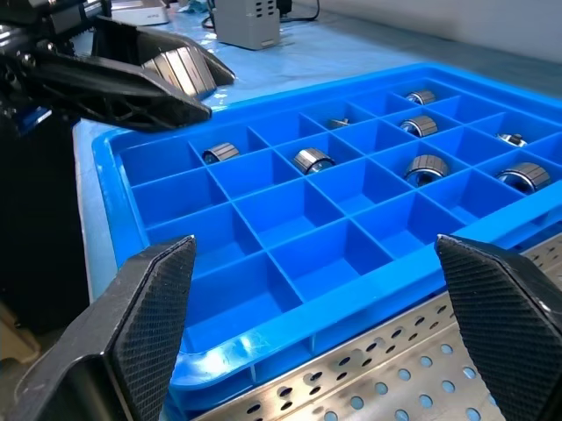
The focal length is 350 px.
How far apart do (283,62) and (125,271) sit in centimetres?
61.9

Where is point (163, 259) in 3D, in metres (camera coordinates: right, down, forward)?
(-0.026, 0.011, 0.080)

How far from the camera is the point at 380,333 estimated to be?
0.512ft

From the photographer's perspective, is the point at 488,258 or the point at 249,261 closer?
the point at 488,258

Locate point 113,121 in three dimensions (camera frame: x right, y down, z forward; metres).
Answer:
(-0.066, -0.037, 0.141)

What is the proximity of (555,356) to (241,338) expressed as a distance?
9.5 cm

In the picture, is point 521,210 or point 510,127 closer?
point 521,210

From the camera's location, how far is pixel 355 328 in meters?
0.149

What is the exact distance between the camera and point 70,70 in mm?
133

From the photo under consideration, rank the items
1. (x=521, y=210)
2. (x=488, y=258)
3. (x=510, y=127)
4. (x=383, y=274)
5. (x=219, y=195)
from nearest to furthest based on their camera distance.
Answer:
(x=488, y=258) → (x=383, y=274) → (x=521, y=210) → (x=219, y=195) → (x=510, y=127)

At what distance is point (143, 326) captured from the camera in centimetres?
6.6

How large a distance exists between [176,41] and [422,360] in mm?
205

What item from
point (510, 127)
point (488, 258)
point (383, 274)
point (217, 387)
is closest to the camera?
point (488, 258)

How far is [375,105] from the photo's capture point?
0.372 metres

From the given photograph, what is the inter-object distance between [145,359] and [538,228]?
0.221 meters

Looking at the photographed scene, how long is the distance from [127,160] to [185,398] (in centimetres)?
20.7

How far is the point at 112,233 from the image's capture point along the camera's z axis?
188mm

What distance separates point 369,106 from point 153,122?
283mm

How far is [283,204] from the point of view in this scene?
0.247 metres

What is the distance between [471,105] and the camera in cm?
34.7

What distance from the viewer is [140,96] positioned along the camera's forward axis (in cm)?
13.2

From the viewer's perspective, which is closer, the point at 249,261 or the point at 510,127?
the point at 249,261

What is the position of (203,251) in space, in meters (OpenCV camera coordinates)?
(-0.048, 0.027, 0.232)
